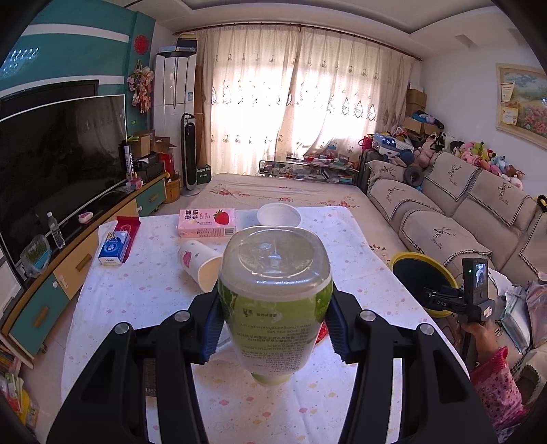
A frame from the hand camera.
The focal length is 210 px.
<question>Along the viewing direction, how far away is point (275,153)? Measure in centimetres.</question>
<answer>282.9</answer>
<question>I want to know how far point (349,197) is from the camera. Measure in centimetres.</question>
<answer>216.2</answer>
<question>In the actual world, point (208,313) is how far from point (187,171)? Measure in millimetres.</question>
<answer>2532</answer>
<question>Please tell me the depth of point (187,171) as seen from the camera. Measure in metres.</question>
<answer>2.318</answer>
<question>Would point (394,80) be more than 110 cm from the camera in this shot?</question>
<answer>Yes</answer>
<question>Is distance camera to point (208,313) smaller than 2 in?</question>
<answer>No</answer>
